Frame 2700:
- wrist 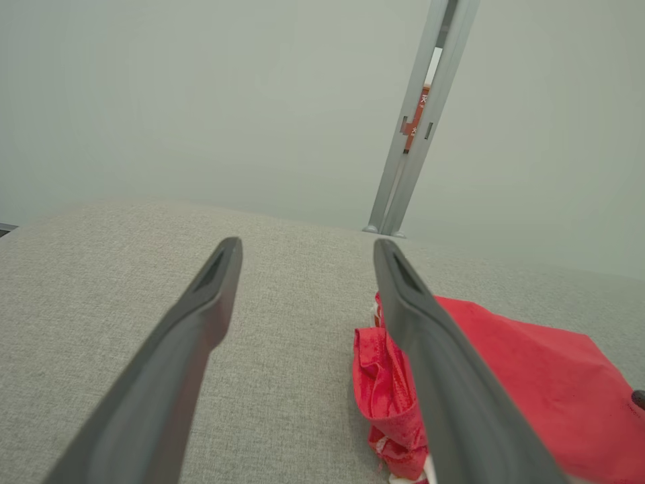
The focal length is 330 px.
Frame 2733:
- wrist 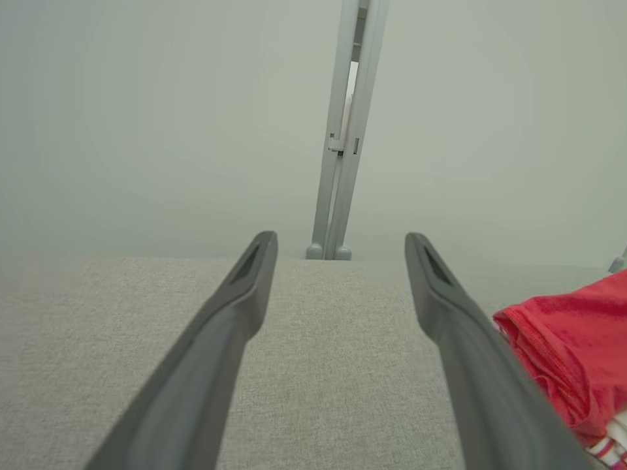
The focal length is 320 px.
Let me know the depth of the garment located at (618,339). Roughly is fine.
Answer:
27 centimeters
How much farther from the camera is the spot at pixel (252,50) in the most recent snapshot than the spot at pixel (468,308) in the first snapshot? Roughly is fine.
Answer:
31 centimeters
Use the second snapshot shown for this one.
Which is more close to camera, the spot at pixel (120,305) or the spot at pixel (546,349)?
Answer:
the spot at pixel (546,349)
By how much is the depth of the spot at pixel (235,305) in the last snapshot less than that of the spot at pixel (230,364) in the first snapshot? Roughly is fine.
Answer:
17 centimeters
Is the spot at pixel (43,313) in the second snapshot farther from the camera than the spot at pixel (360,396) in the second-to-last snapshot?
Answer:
yes
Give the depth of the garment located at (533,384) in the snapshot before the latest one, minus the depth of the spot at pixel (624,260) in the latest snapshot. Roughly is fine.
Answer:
-71 centimeters
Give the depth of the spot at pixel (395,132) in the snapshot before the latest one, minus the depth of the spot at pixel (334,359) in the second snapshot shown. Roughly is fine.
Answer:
42 centimeters
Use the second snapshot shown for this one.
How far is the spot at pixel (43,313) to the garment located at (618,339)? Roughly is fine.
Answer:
53 centimeters
